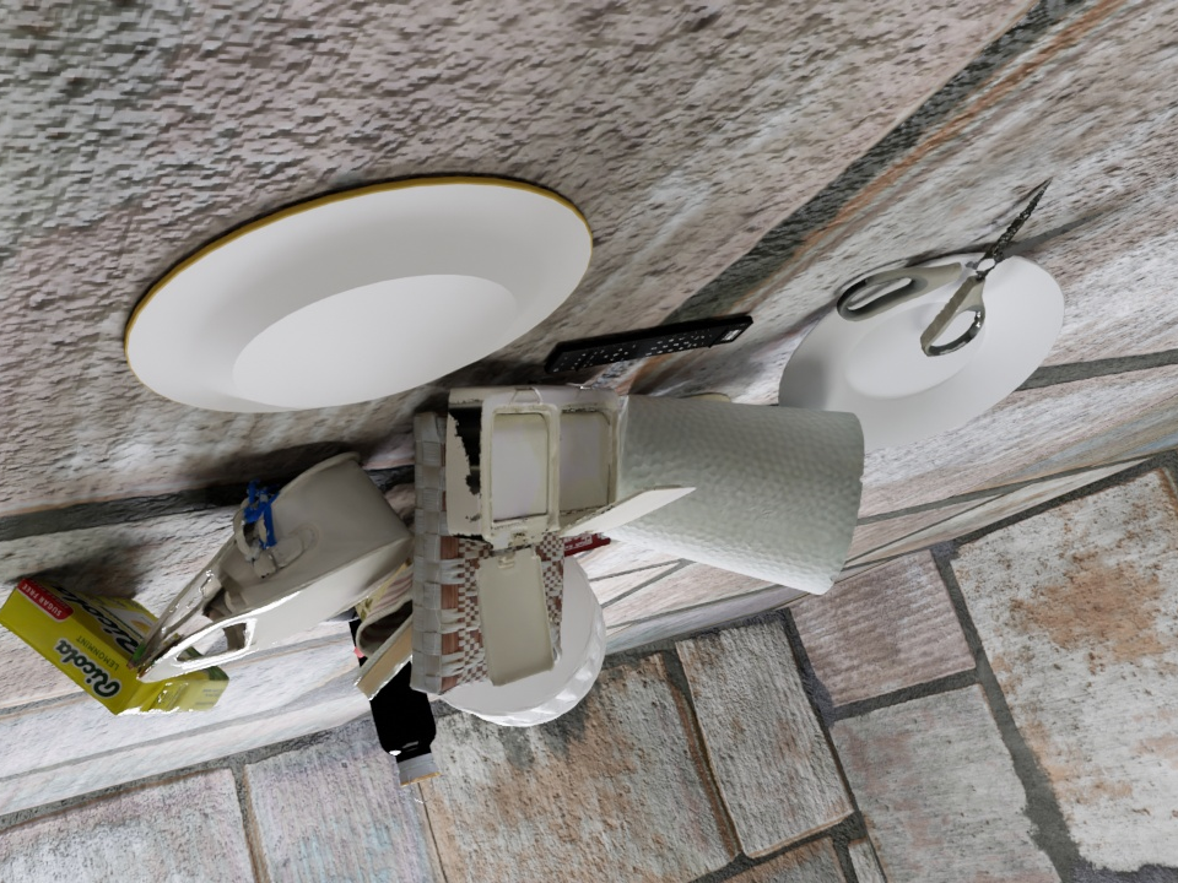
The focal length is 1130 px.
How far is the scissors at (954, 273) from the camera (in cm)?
73.3
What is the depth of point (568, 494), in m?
0.646
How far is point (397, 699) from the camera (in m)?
1.157
